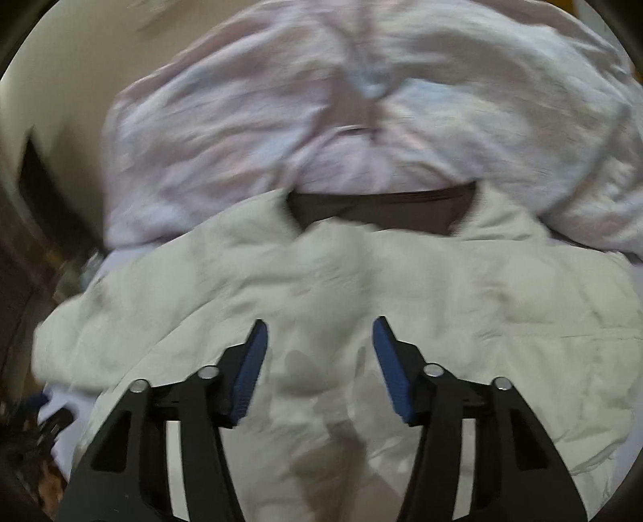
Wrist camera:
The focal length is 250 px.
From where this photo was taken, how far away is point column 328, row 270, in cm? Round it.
22

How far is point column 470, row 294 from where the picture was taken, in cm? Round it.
17

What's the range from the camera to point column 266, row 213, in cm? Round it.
24

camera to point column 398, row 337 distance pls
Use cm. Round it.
17

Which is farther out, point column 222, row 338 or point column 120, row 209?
point column 120, row 209

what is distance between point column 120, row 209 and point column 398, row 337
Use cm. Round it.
53

